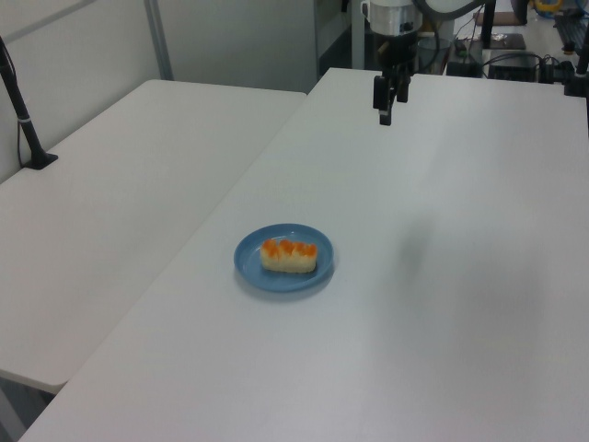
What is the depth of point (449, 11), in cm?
81.2
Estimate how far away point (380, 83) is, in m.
0.98
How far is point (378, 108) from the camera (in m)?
1.00
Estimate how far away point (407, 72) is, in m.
1.03
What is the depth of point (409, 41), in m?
0.96
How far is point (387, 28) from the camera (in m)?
0.94
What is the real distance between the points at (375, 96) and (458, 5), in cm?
23.1
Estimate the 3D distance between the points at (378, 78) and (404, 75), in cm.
10.7
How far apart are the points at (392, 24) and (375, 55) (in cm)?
8.0
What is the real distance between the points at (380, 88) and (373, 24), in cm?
10.8
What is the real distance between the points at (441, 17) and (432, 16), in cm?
1.4
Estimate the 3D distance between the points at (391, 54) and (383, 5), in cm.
8.5
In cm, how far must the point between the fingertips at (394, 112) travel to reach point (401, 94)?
4.6
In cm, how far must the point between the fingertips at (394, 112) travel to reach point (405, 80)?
6.3
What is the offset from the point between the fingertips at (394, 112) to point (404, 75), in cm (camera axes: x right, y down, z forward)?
1.5, -6.5, -2.1
